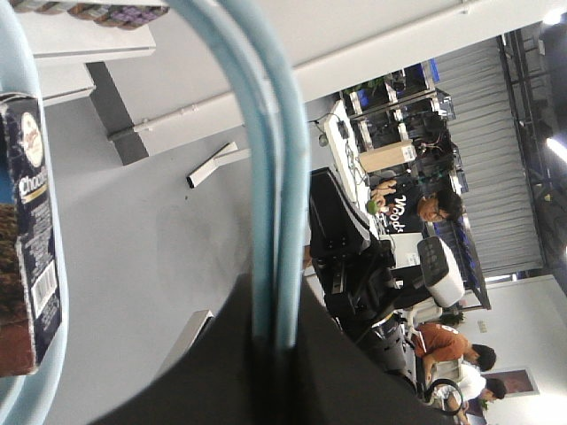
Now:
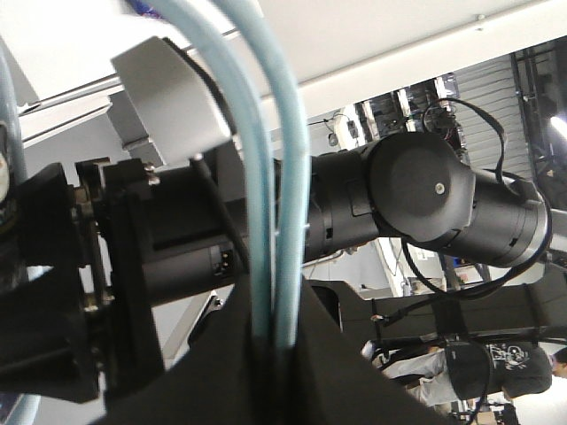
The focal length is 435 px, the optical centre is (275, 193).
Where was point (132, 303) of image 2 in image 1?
moved
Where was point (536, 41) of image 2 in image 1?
[522, 24]
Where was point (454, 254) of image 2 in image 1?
moved
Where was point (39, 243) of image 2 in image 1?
out of view
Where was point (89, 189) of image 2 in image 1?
moved
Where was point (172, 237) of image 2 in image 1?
moved
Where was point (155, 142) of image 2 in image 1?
moved
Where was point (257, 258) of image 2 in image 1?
moved
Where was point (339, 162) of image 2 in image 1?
moved
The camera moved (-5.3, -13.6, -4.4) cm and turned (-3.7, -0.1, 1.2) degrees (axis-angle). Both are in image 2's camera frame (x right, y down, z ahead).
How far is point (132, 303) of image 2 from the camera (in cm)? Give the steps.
Match in image 1: it moved, so can't triangulate
Depth ≈ 17.6 cm
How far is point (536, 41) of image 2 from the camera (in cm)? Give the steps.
Match in image 1: (522, 24)
Lens distortion: small
Without the rotation = (522, 24) rotated by (3.7, 0.1, -1.2) degrees = (526, -15)
Parallax in y = -15 − 41 = -56 px
Pixels from centre = -15 − 193 = -208 px
Depth = (focal length × move down − pixels from centre × move ahead) / parallax = (435 × (-13.6) − (-208) × (-4.4)) / (-56) = (-5916 − 915.2) / (-56) = -6831.2 / (-56) = 122.0 cm
